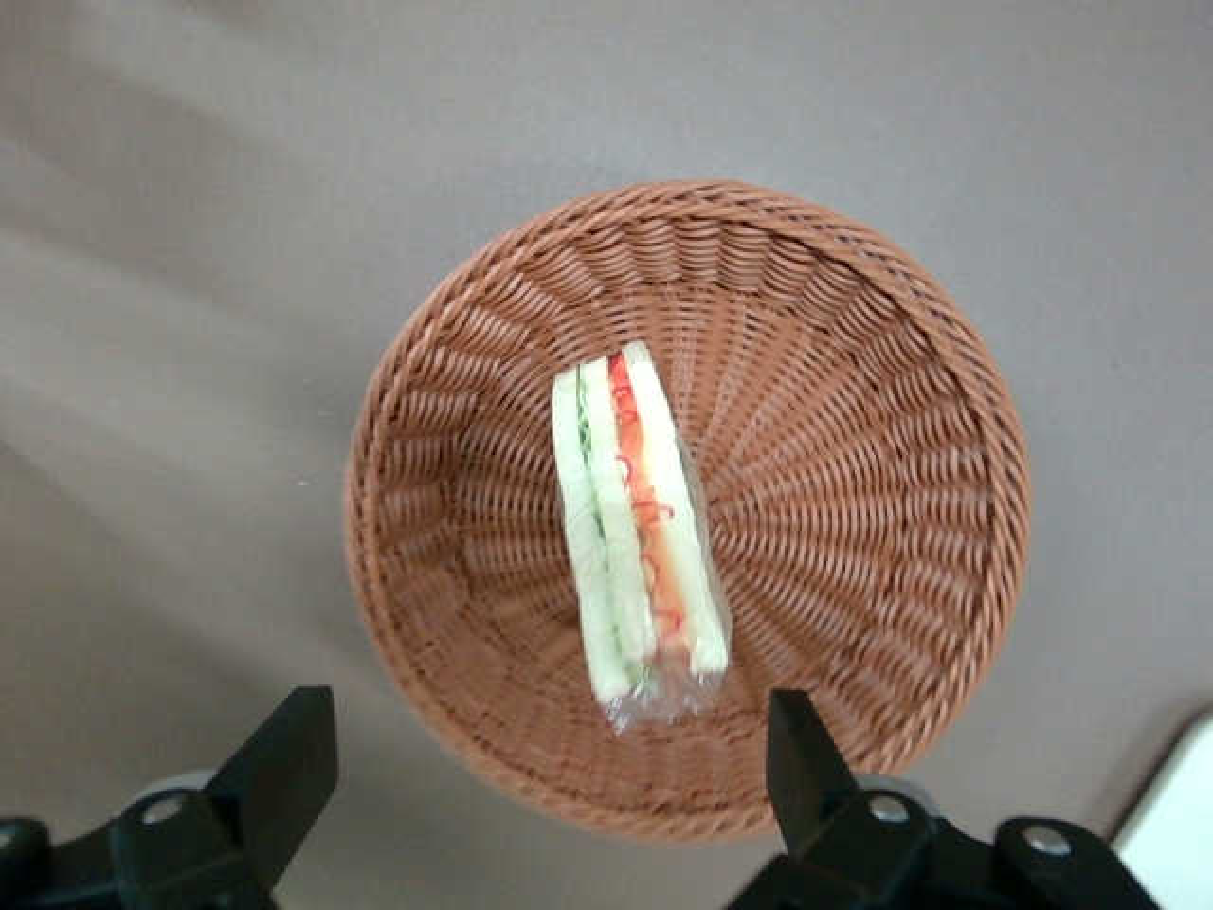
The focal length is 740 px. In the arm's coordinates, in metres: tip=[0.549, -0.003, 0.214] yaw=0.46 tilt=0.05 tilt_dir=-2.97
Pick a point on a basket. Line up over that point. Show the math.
Basket: pixel (872, 491)
Where the gripper would land: (592, 563)
Offset right in the image ≈ 0.127 m
Offset up in the image ≈ 0.009 m
Image right, in the arm's axes = (cos(yaw), sin(yaw)) = (cos(0.46), sin(0.46)) = (0.896, 0.444)
Image up, in the arm's axes = (-sin(yaw), cos(yaw)) = (-0.444, 0.896)
Move = offset right * image right + offset up * image up = 0.127 * (0.896, 0.444) + 0.009 * (-0.444, 0.896) = (0.110, 0.064) m
Target = tip + move = (0.549, -0.003) + (0.110, 0.064) = (0.659, 0.061) m
Length of the move = sqrt(0.110^2 + 0.064^2) = 0.127 m
Lined up to begin with (within 0.02 m)? 0.127 >= 0.02, so no
